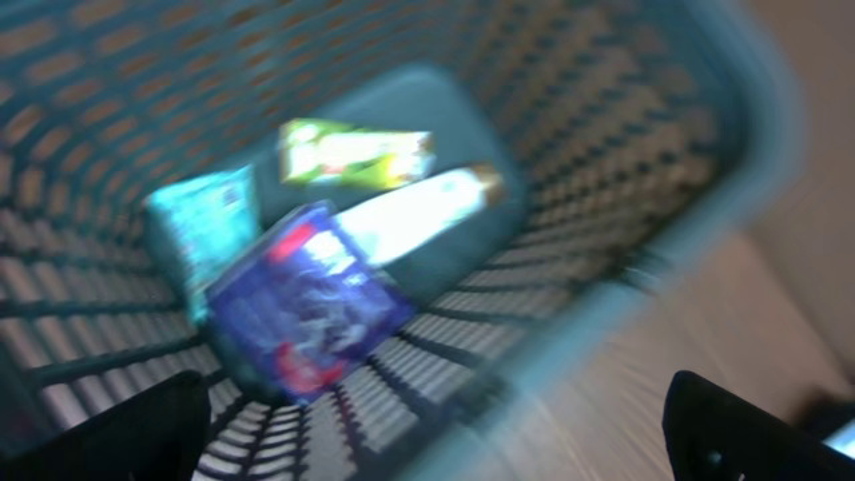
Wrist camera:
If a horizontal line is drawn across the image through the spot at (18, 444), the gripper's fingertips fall above it.
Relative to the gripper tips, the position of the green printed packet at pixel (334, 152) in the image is higher.
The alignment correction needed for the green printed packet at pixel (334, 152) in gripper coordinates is 8.9 cm to the left and 3.1 cm down.
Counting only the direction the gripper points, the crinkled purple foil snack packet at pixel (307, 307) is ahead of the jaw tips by 21.2 cm.
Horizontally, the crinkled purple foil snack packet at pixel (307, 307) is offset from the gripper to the left.
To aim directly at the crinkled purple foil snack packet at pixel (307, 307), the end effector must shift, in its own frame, down.
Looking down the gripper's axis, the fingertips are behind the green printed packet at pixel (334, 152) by 32.8 cm.
